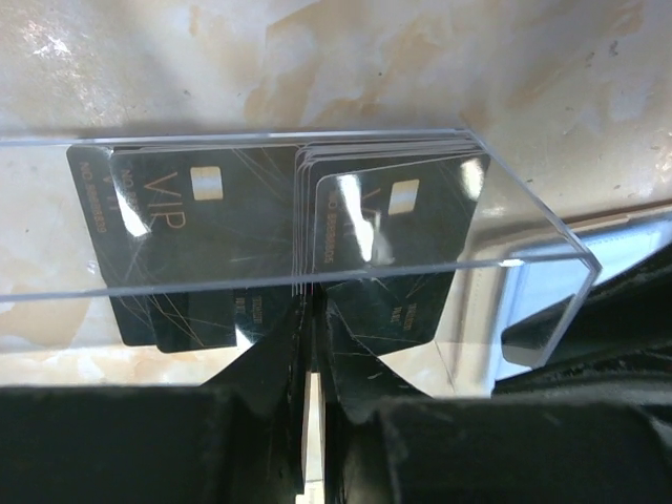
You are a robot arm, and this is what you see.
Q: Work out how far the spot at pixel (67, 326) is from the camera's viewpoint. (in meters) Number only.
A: 0.17
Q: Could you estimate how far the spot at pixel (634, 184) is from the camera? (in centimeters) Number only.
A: 17
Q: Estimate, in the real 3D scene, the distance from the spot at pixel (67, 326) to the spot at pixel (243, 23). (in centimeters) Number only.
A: 13
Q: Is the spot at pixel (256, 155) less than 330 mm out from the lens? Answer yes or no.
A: yes
